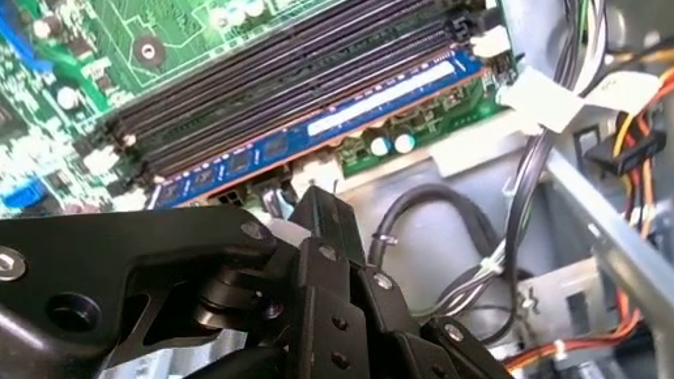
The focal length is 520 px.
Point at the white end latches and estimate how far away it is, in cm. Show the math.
Location: (490, 42)
Edges: (472, 52), (507, 36)
Span in the image = sqrt((507 - 472)^2 + (52 - 36)^2) = 38 px
Real span ≈ 1.2 cm
Depth = focal length * real span / span in the image = 520 * 1.2 / 38 = 16.4 cm
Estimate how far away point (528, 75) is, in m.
0.17
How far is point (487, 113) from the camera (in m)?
0.21
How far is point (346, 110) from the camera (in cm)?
18.4
